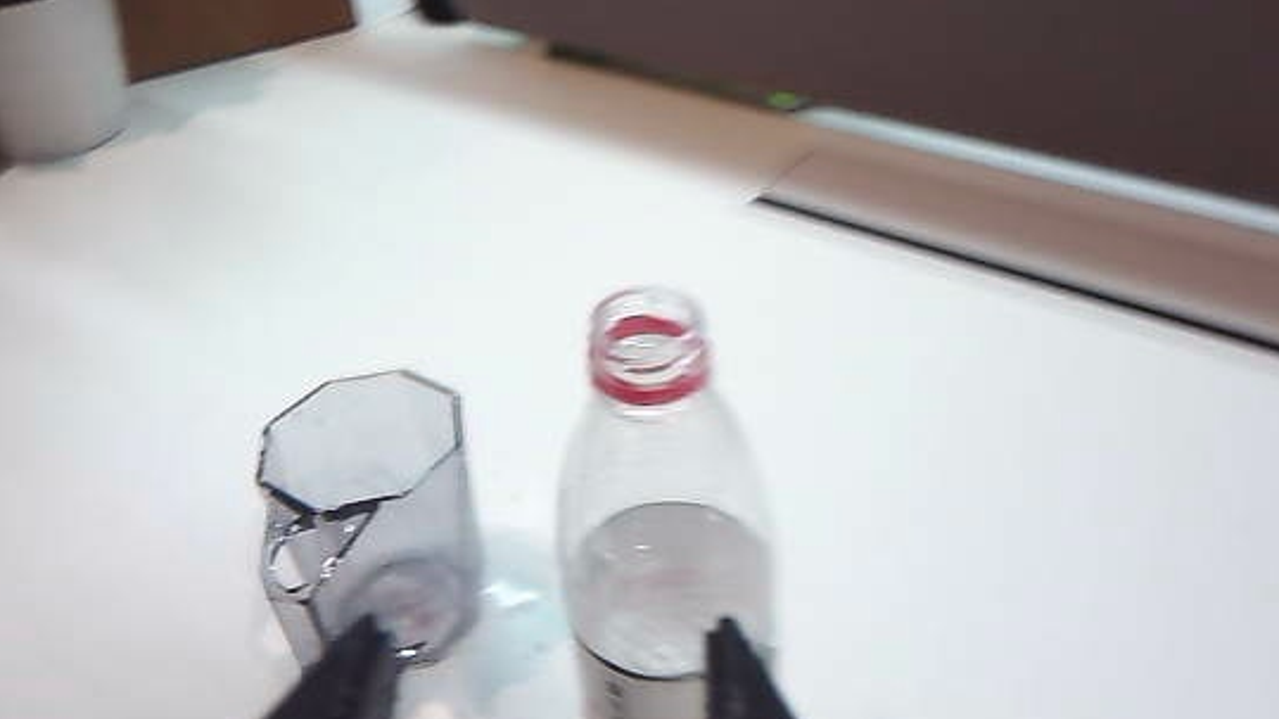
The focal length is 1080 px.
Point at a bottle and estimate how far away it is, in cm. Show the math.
Position in the image: (660, 504)
Endpoints: (560, 556), (768, 542)
Size in the image = √((768 - 560)² + (556 - 542)²) = 208 px
Real size ≈ 5.8 cm
Depth = focal length × real size / size in the image = 1080 × 5.8 / 208 = 30.1 cm
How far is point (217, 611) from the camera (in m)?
0.486
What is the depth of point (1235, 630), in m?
0.447
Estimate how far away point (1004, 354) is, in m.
0.611
